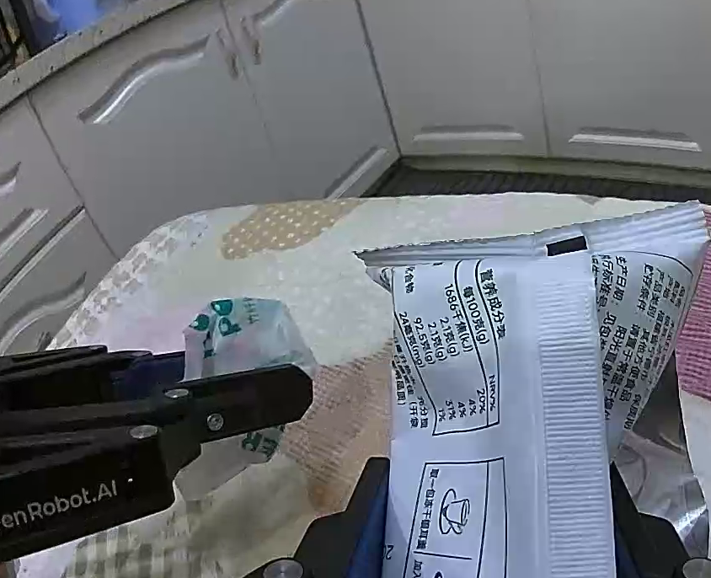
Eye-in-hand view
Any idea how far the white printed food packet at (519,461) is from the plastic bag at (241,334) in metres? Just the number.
0.110
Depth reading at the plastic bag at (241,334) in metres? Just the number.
0.167
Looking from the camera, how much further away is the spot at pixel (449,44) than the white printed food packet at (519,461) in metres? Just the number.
1.135
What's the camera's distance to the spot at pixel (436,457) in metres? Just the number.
0.095
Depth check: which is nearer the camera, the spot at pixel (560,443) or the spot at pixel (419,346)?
spot at pixel (560,443)
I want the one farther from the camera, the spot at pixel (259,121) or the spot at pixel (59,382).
spot at pixel (259,121)
